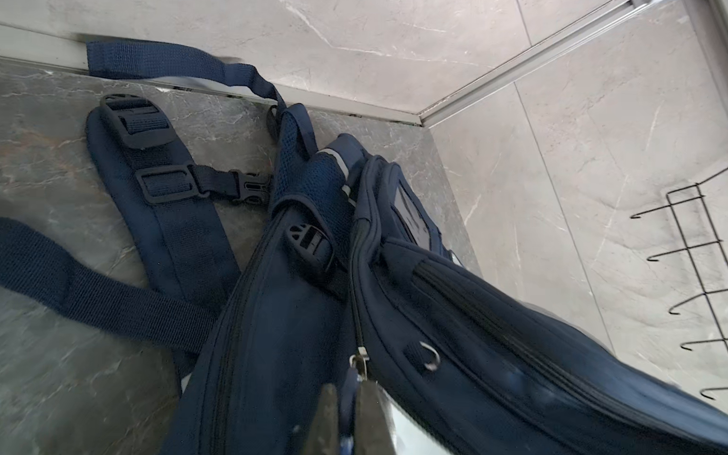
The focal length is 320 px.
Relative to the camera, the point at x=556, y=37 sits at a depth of 0.61 m.
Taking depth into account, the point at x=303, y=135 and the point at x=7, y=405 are 0.24 m apart.
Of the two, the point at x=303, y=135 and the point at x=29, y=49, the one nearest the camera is the point at x=29, y=49.
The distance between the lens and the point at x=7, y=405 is 0.13 m.
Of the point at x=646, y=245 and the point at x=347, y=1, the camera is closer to the point at x=347, y=1.
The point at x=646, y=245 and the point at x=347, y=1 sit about 0.67 m from each other.
